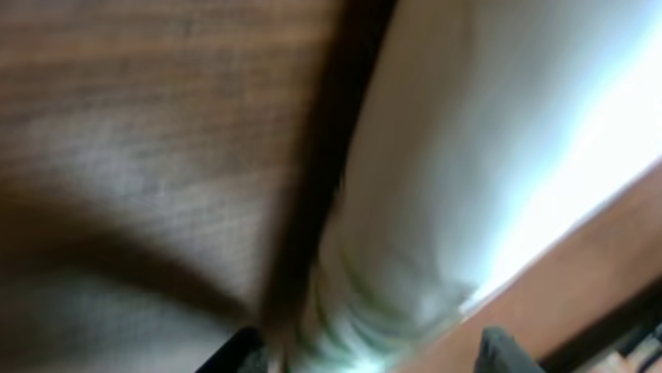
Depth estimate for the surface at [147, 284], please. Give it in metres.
Roughly 0.076 m.

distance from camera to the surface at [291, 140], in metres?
Roughly 0.071 m.

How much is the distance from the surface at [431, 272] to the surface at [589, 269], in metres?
Roughly 0.192 m.

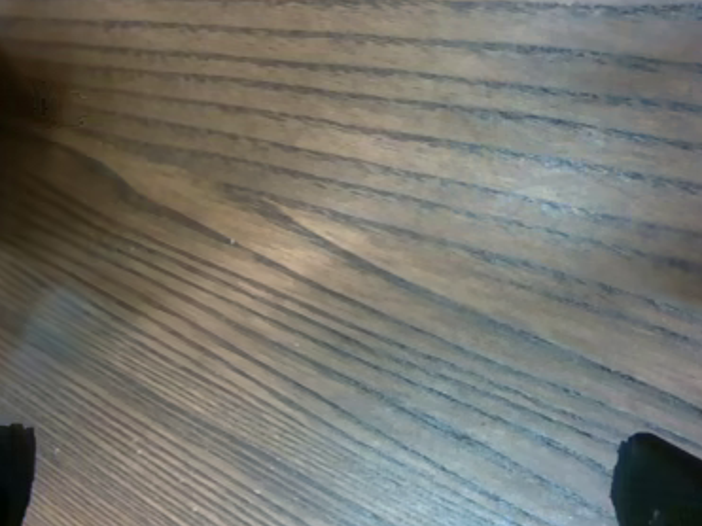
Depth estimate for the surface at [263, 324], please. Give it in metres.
Roughly 0.171 m.

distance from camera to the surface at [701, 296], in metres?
Roughly 0.123 m.

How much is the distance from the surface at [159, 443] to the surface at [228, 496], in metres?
Roughly 0.029 m.

